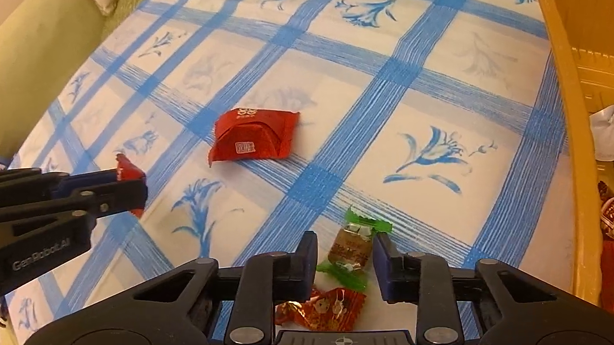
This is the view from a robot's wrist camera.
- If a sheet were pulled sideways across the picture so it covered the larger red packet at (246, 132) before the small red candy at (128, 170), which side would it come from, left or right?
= right
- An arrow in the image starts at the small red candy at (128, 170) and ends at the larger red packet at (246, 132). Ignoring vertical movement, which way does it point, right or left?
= right
